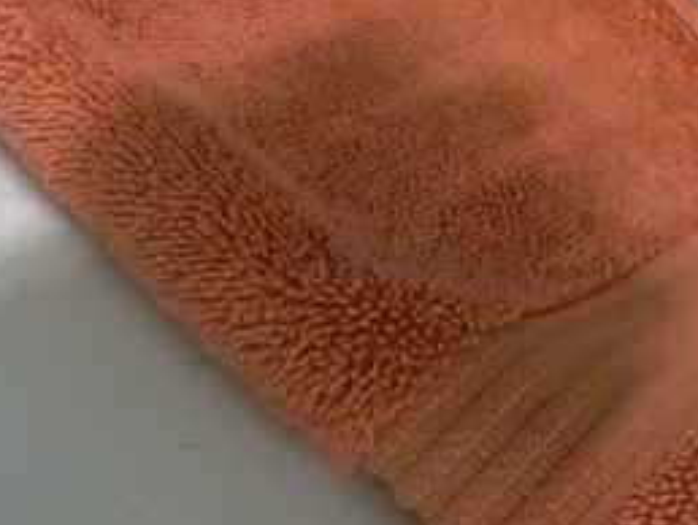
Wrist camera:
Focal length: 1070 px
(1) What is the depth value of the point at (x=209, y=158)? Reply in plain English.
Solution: Looking through the camera, the point at (x=209, y=158) is about 17.9 centimetres away.
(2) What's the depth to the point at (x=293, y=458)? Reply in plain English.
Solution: The camera sees the point at (x=293, y=458) at a depth of 15.9 centimetres.
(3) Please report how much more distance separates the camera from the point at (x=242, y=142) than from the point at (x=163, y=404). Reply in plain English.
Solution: The camera's distance to the point at (x=242, y=142) is greater than its distance to the point at (x=163, y=404) by 2.9 centimetres.
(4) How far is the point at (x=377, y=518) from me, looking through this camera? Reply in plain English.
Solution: Relative to the camera, the point at (x=377, y=518) sits at a depth of 15.8 centimetres.
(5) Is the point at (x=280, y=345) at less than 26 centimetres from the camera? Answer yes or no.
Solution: Yes
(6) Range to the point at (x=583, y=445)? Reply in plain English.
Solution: Looking through the camera, the point at (x=583, y=445) is about 17.0 centimetres away.
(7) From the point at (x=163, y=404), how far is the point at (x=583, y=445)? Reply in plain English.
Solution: As the crow flies, the point at (x=163, y=404) to the point at (x=583, y=445) is 6.6 centimetres.
